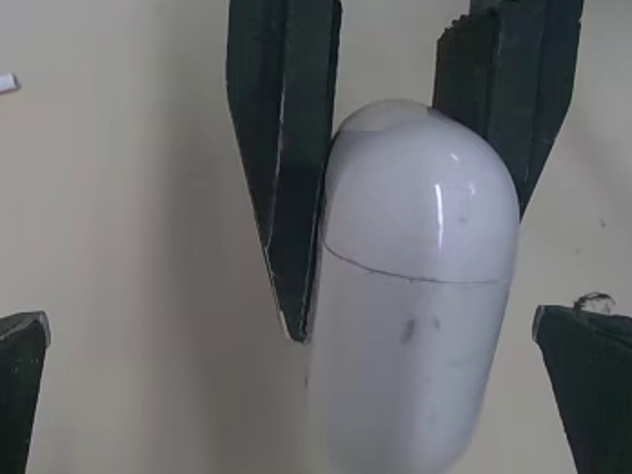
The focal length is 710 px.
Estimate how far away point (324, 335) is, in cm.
9.2
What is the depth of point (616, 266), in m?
0.21
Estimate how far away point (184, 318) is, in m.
0.21
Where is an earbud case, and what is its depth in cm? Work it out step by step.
Location: (414, 306)
Edge pixels: (315, 285), (505, 307)
Size in pixels = sqrt((505 - 315)^2 + (307 - 285)^2) = 191 px
Actual size: about 2.3 cm
Distance = focal length * actual size / size in pixels = 710 * 2.3 / 191 = 8.5 cm
